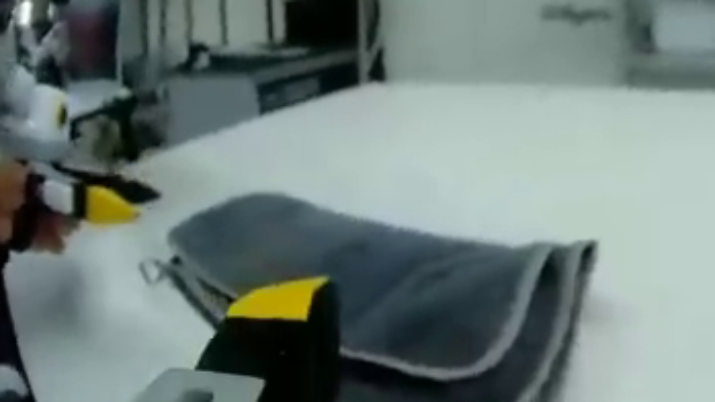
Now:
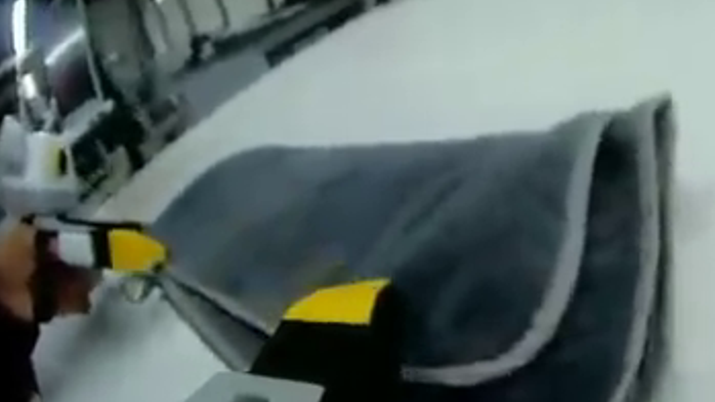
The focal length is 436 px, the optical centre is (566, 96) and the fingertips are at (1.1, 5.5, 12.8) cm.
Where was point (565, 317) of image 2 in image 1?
[504, 357]
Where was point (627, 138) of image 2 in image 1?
[559, 263]
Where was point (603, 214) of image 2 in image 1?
[537, 304]
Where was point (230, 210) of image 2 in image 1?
[252, 246]
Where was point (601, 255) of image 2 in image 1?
[531, 327]
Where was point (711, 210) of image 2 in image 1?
[619, 320]
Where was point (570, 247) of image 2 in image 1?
[515, 318]
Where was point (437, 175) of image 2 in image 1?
[431, 257]
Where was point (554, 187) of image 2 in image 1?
[510, 282]
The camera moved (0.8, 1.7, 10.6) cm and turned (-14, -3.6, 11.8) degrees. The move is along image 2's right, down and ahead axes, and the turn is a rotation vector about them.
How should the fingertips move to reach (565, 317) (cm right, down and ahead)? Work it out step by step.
Match in image 1: (504, 357)
Lens distortion: too large to triangulate
Depth by eye ≈ 11.6 cm
Right of the camera ≈ 0.0 cm
Down from the camera ≈ 6.5 cm
From the fingertips = (right, down, depth) - fingertips = (0.0, 6.5, 11.6) - (1.1, 5.5, 12.8) = (-1.1, 1.0, -1.2) cm
Between the fingers? yes
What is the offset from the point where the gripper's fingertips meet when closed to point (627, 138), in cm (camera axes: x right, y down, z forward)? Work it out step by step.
Match in image 1: (559, 263)
Lens distortion: too large to triangulate
Depth by eye ≈ 17.2 cm
Right of the camera = (x - centre x) * depth / focal length = (627 - 566) * 17.2 / 436 = 2.4 cm
Down from the camera = (y - centre y) * depth / focal length = (138 - 96) * 17.2 / 436 = 1.7 cm
From the fingertips = (right, down, depth) - fingertips = (2.4, 1.7, 17.2) - (1.1, 5.5, 12.8) = (1.3, -3.8, 4.4) cm
Between the fingers? no
